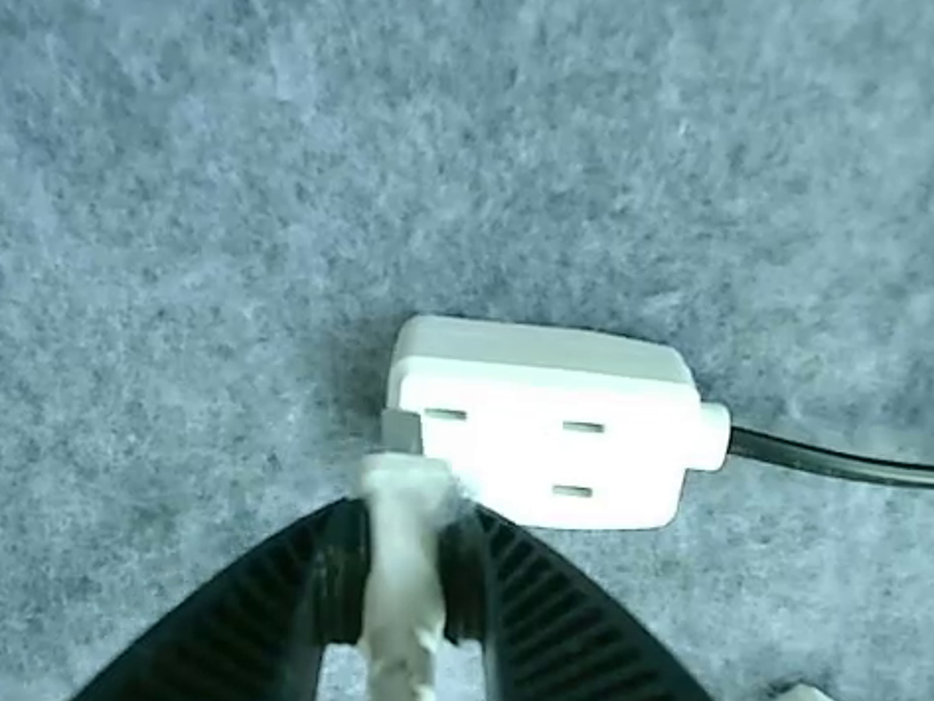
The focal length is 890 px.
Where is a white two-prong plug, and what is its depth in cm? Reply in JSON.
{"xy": [401, 660], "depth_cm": 11.9}
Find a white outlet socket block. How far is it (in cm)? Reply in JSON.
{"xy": [547, 423], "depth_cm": 14.0}
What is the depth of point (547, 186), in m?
0.145
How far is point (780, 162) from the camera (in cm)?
14.4
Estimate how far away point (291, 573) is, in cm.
11.2
